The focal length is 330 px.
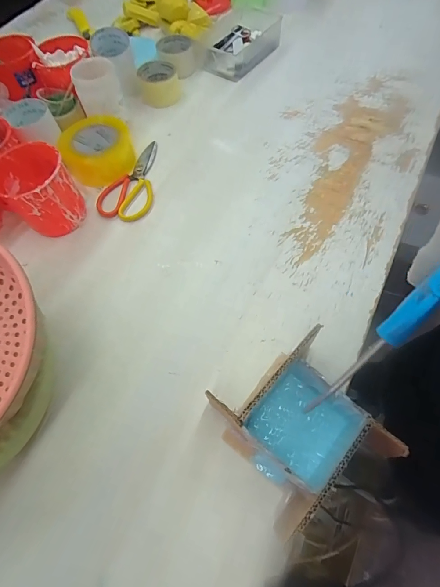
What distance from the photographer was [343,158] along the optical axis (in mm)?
627

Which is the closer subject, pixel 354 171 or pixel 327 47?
pixel 354 171

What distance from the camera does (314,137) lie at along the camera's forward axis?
662mm

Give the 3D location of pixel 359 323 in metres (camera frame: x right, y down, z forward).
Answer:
(0.205, 0.044, 0.478)

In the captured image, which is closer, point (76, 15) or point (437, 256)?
point (437, 256)

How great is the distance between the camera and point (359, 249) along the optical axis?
0.531 meters

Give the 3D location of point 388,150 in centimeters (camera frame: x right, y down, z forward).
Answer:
(32.7, -27.8, 63.3)

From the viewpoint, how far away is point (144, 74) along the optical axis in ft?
2.438

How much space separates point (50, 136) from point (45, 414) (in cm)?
49.6

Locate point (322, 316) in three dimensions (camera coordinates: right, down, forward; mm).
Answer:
(154, 35, 489)

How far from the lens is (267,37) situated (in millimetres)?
789

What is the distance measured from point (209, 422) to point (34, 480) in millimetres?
226

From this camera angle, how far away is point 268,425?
39.3cm

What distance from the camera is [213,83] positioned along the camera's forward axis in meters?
0.767

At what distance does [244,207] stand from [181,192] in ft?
0.410

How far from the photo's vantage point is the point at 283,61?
32.08 inches

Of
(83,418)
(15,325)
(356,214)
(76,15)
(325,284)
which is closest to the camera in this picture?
(15,325)

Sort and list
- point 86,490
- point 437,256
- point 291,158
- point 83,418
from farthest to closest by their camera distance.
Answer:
1. point 291,158
2. point 83,418
3. point 86,490
4. point 437,256

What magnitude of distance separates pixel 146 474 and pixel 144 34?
41.32 inches

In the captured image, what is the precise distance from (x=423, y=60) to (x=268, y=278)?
89.2cm

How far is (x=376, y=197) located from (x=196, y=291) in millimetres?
364

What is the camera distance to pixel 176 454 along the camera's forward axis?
1.452ft

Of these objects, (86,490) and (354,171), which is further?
(354,171)
